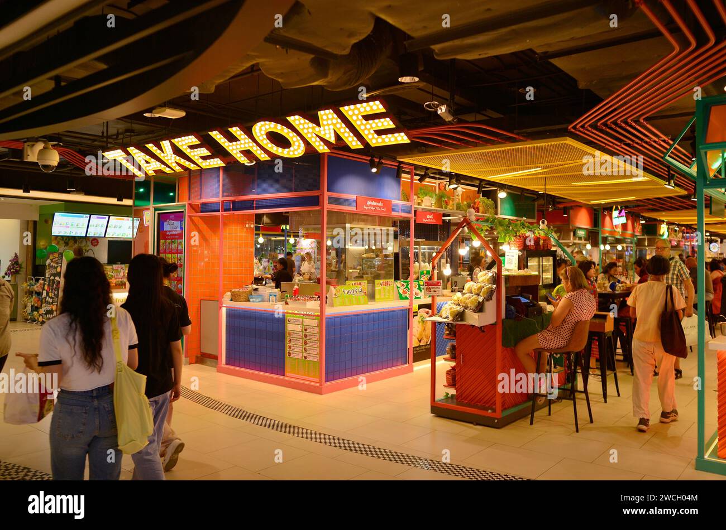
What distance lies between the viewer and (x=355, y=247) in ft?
28.9

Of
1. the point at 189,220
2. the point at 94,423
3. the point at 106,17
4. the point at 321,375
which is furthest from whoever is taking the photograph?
the point at 189,220

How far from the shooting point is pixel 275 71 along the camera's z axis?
531cm

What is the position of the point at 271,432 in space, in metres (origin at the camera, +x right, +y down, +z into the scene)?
(-0.93, 1.70, 5.46)

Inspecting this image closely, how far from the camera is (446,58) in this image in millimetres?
4891

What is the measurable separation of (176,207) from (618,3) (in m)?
7.39

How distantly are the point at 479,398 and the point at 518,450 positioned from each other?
93 centimetres

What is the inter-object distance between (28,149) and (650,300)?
29.5ft

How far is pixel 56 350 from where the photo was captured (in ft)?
9.01

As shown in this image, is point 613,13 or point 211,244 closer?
point 613,13

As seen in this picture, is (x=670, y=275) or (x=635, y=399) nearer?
(x=635, y=399)

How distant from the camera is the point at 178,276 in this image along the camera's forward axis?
9062 millimetres

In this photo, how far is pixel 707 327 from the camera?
35.3ft

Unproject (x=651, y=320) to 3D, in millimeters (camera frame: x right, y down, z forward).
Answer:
(2960, 570, 5535)

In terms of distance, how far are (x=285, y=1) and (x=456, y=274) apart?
10306 mm

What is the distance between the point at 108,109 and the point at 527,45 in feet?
12.9

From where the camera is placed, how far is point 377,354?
7.95m

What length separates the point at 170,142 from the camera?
798cm

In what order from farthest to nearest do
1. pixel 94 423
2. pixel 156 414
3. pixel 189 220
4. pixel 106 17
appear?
pixel 189 220
pixel 106 17
pixel 156 414
pixel 94 423

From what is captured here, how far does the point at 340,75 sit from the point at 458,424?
3.82 metres

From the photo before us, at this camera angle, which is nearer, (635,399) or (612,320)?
(635,399)

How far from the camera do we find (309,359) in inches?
287

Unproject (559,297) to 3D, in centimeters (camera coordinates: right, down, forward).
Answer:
(267, 44, 732)
